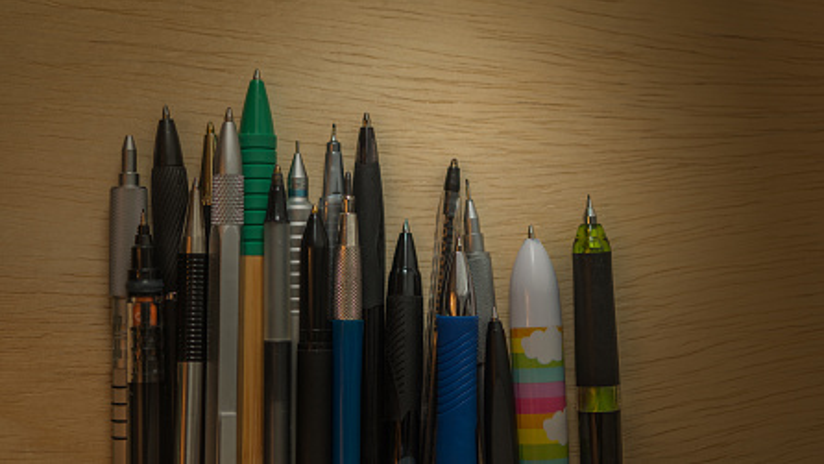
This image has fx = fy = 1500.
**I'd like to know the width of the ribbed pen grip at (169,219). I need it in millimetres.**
9 mm

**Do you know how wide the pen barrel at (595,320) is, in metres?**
0.011 m

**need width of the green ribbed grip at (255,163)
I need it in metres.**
0.009 m

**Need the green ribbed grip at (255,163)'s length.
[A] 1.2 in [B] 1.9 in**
[B] 1.9 in

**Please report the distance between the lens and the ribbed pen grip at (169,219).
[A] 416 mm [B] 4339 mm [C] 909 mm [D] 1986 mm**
[A] 416 mm

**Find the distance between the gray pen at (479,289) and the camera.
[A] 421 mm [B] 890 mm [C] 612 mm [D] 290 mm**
[A] 421 mm

